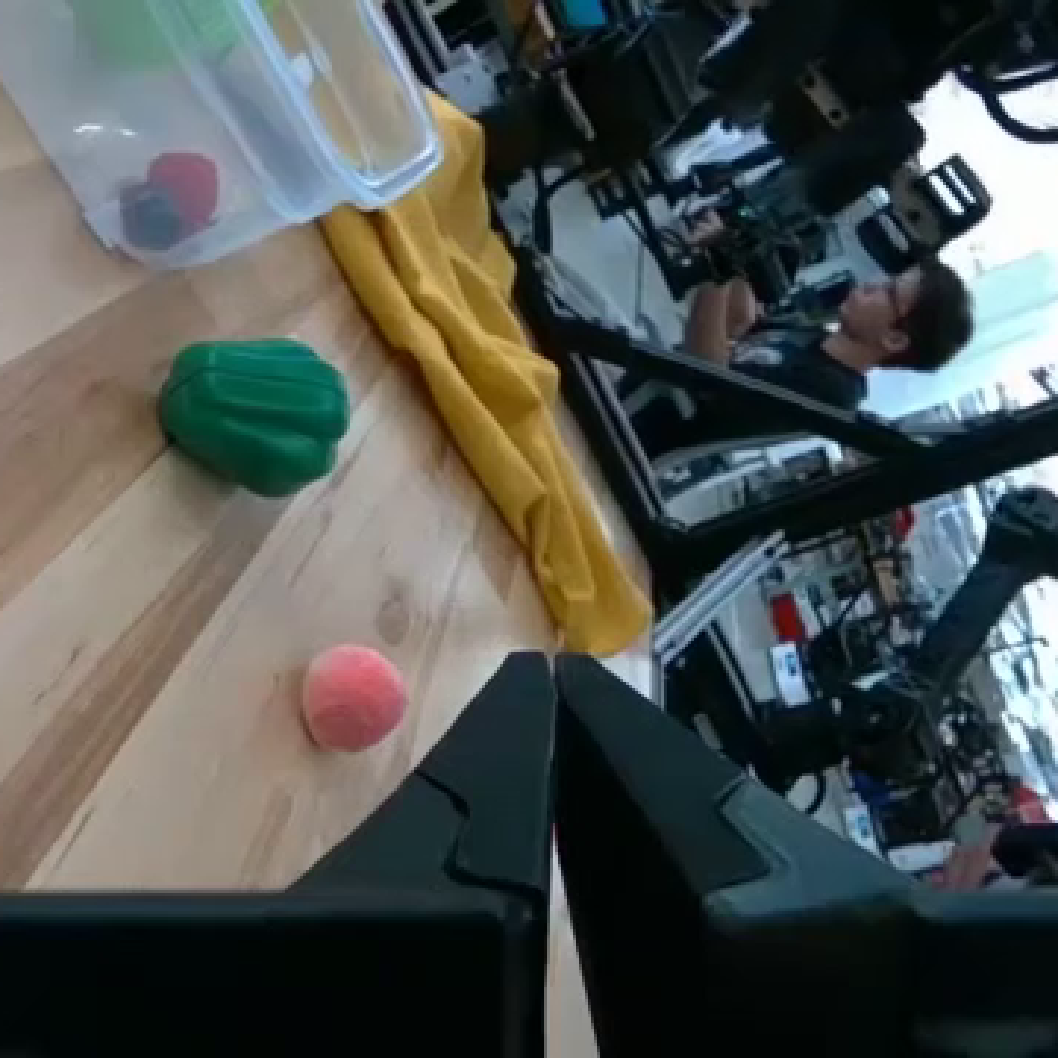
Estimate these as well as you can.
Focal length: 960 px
Suppose the image were accidentally flipped left-to-right. On which side of centre would the red ball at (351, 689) then be, right or left?
right
Suppose a robot must pull the red ball, not push it, so it lines up with the image centre. Which side of the red ball should the gripper hold, right or left?
right
